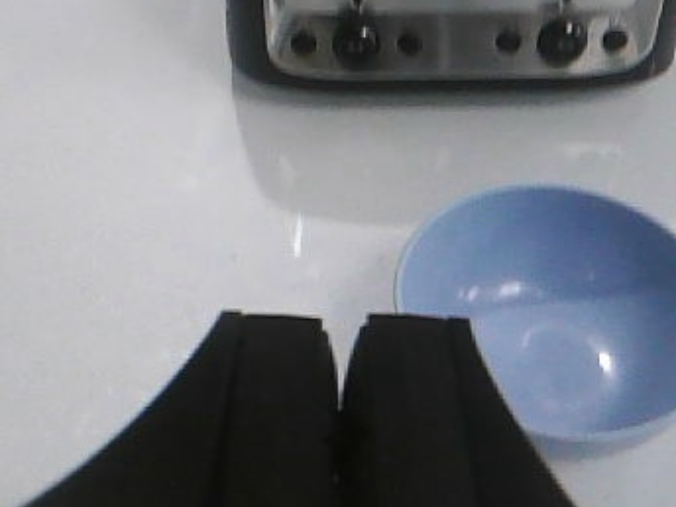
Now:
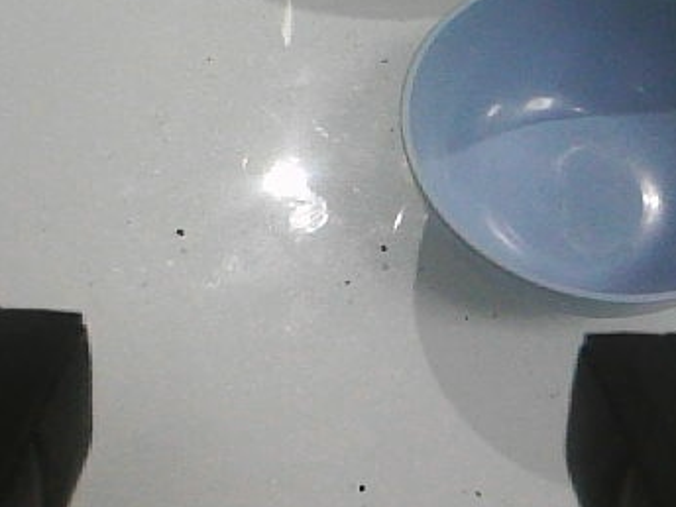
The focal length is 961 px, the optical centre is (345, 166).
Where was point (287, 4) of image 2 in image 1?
[299, 215]
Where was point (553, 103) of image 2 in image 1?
[520, 289]
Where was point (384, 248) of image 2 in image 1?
hidden
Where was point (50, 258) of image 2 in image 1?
[92, 420]
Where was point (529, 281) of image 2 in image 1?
hidden
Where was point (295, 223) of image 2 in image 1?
hidden
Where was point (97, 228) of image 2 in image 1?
[133, 396]
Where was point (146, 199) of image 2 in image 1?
hidden
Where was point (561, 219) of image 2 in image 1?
[531, 389]
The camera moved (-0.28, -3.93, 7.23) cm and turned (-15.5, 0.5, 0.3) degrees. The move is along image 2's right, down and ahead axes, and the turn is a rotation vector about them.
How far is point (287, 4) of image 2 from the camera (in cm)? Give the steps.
Same point in image 1: (299, 215)
Lens distortion: small
With the camera's turn undone = (299, 215) rotated by (15.5, -0.5, -0.3) degrees = (289, -48)
Shift in y = -48 - 4 = -52 px
Pixels from centre = -48 - 166 = -214 px
Depth = (focal length × move down - pixels from centre × move ahead) / shift = (961 × (-3.93) - (-214) × 7.23) / (-52) = (-3776.73 - (-1547.22)) / (-52) = -2229.51 / (-52) = 42.9 cm
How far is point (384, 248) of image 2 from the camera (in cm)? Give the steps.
Same point in image 1: hidden, so can't triangulate
Depth by eye ≈ 36.3 cm
